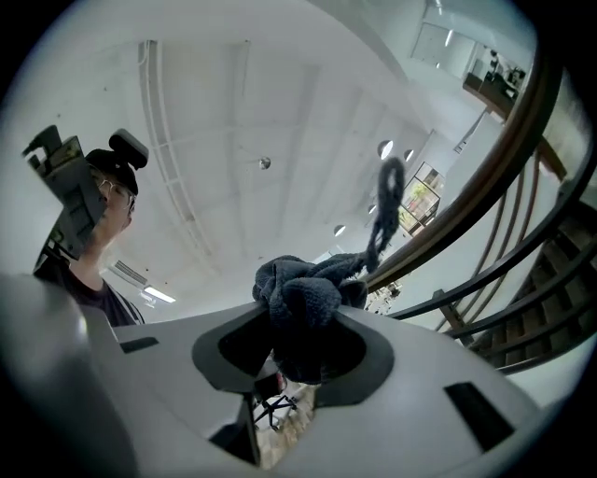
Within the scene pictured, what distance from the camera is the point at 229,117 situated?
1.653 m

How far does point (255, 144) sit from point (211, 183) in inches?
42.15

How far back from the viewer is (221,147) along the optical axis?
1936 millimetres

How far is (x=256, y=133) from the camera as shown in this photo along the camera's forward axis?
209.7 cm

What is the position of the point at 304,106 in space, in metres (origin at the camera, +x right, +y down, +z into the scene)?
(0.129, -2.457, 2.128)

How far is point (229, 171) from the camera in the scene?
231.5cm

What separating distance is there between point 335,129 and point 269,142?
1.721 meters

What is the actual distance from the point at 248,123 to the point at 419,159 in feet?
22.561

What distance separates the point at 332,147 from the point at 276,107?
1815 millimetres

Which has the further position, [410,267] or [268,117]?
[268,117]

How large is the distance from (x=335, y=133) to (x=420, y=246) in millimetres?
3702

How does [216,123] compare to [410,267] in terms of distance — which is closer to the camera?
[410,267]

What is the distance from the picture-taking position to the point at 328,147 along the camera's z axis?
10.348ft

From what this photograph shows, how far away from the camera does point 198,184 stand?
82.78 inches

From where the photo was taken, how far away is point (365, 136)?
3.405 meters

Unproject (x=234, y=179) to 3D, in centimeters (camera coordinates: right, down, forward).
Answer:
(-123.0, -109.2, 250.4)

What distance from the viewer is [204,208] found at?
249.8cm

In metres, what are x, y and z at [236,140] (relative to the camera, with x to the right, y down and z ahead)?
(-1.029, -1.600, 1.992)

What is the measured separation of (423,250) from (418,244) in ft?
0.078

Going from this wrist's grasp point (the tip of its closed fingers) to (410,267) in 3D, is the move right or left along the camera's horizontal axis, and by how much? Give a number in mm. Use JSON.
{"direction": "right", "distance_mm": 351}

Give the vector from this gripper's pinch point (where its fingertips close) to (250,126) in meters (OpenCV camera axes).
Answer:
(-0.784, -1.881, 1.837)

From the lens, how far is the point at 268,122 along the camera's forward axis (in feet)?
6.738

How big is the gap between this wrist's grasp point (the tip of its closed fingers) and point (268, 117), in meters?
2.854
